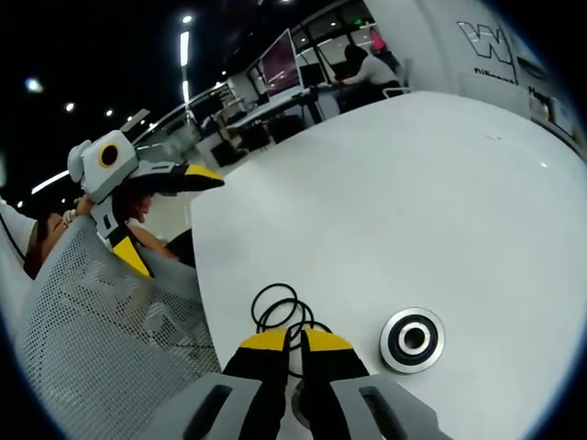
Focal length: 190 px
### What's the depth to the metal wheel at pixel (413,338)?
Somewhere near 8.3cm.

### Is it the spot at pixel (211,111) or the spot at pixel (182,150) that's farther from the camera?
The spot at pixel (182,150), I'd say.

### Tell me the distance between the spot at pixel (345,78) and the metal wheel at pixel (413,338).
~224.6cm

